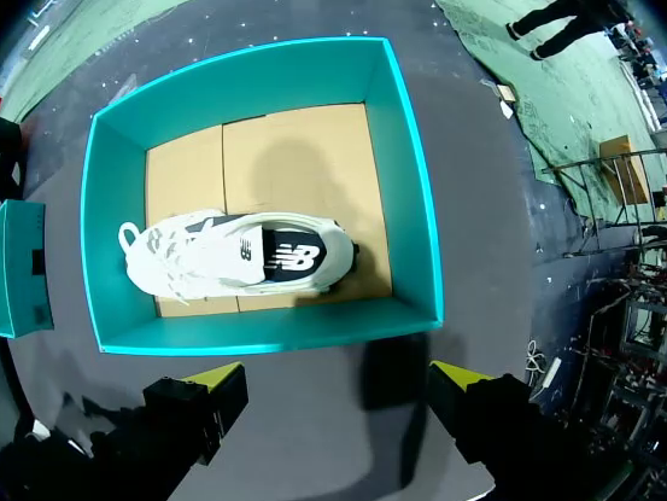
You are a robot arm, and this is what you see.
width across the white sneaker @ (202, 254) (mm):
77
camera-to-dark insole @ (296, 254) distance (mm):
280
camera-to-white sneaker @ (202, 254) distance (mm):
234
